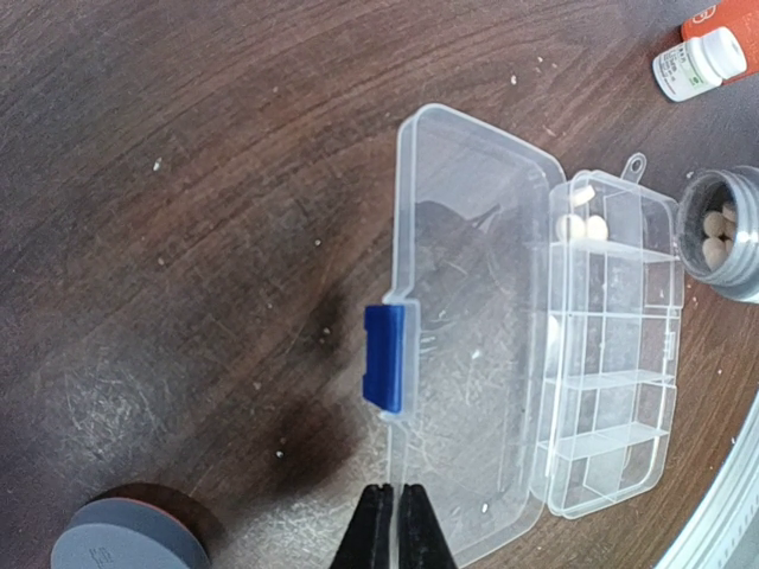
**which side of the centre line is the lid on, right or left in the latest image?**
right

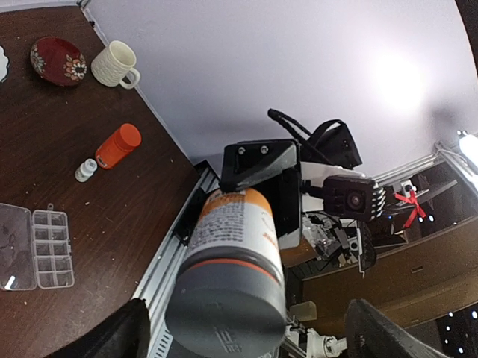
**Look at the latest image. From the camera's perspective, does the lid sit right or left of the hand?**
left

